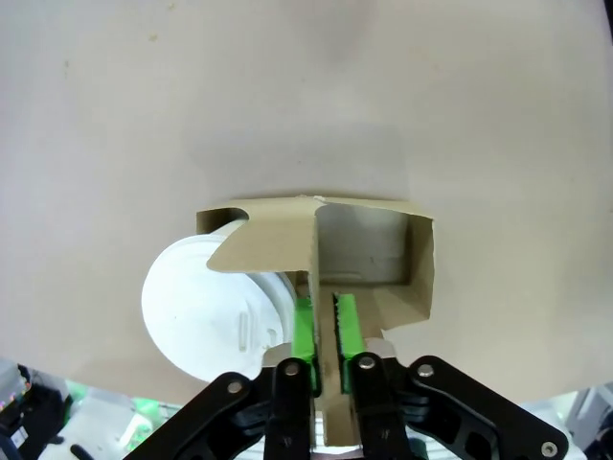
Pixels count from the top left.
dist the point at [85, 200] to the point at [12, 300], in cm? Digits only.

24.7

The point at [12, 300] is how far from the camera, in cm? Digits only.

39.7

depth of the point at [547, 192]
Measure in cm. Digits only.

31.4

